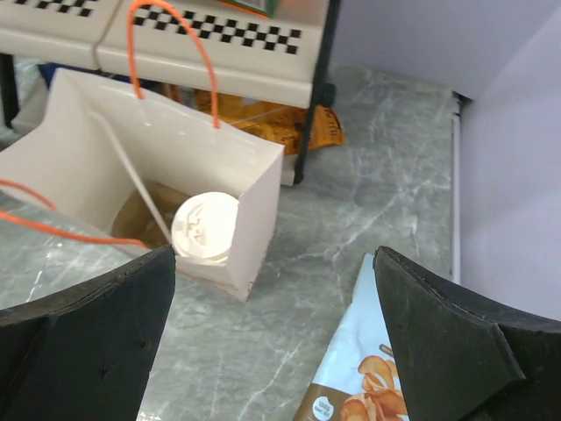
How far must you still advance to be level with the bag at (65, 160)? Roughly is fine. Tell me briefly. 16 cm in the pointing direction.
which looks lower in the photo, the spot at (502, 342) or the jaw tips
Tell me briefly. The spot at (502, 342) is lower in the photo.
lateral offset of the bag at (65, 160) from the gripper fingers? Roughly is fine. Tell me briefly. Around 20 cm left.
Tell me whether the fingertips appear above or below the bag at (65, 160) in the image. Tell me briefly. In the image, the fingertips are below the bag at (65, 160).
